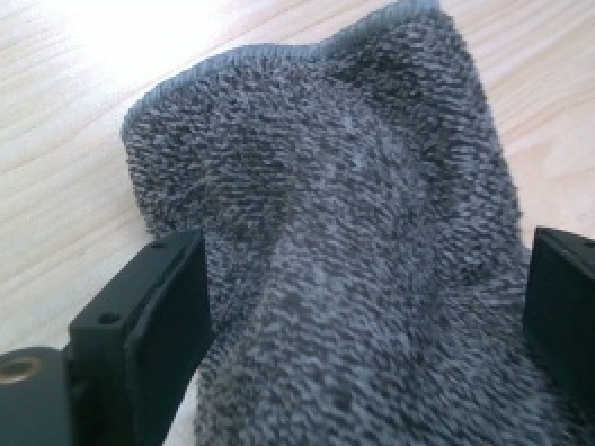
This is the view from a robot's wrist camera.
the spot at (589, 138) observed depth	18 cm.
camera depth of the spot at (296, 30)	20 cm.
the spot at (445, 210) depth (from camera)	10 cm.
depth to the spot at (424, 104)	10 cm.
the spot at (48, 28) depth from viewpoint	19 cm.
